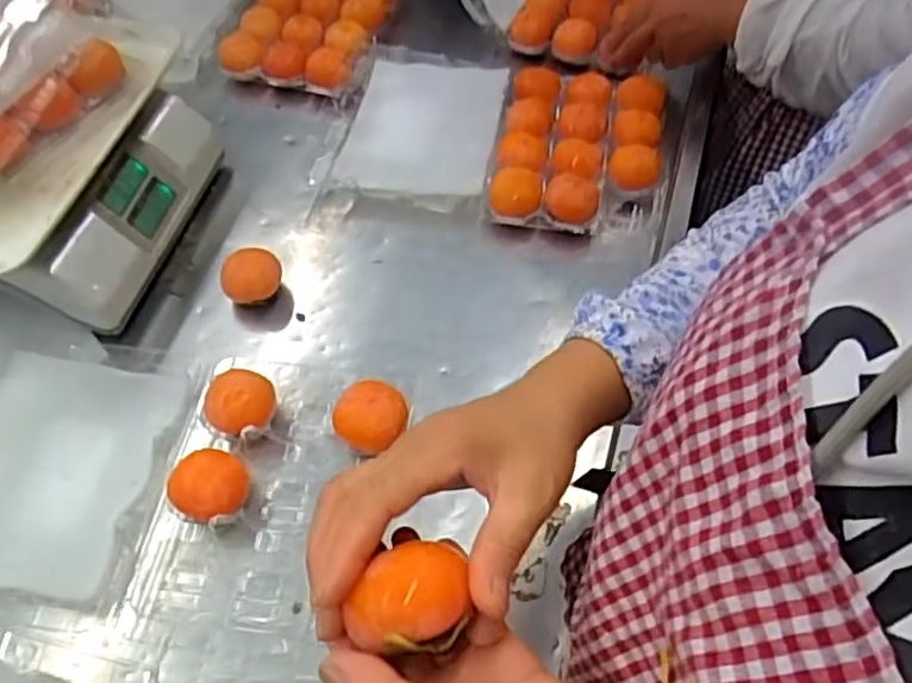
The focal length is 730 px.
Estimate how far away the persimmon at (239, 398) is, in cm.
58.6
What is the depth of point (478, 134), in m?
0.722
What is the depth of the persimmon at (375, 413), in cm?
57.2
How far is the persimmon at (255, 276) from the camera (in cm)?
66.3
